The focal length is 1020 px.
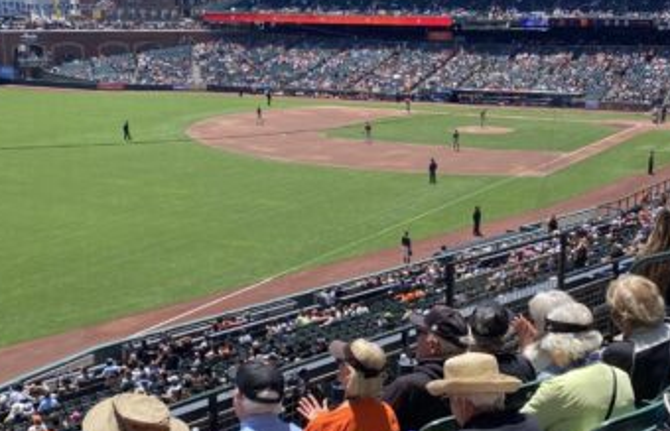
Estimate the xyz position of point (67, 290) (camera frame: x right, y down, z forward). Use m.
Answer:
(-6.71, 1.89, 25.67)

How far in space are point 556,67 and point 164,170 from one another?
4067cm

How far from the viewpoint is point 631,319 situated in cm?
650

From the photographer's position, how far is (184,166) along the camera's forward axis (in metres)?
45.7

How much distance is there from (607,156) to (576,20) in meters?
36.0

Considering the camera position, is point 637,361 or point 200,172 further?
point 200,172

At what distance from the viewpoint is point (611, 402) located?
565 centimetres

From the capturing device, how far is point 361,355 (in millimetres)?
5992

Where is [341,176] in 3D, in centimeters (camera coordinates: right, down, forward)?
(30, -162, 4318)

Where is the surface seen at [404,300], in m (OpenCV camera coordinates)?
(0.93, 1.13, 13.51)

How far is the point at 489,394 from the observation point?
4.83 meters

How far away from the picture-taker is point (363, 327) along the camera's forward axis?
12.4 m

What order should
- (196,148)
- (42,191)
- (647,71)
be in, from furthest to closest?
(647,71) → (196,148) → (42,191)

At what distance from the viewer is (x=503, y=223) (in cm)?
3330

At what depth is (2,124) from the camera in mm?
61241

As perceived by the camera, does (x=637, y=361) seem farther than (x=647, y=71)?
No

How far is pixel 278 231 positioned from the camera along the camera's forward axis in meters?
32.6

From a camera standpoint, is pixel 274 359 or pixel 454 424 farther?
pixel 274 359

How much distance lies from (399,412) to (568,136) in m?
49.7

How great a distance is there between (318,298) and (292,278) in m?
9.72

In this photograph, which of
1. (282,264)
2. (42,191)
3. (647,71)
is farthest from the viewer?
(647,71)

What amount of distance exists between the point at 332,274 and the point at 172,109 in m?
45.4

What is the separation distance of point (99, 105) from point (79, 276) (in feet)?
157
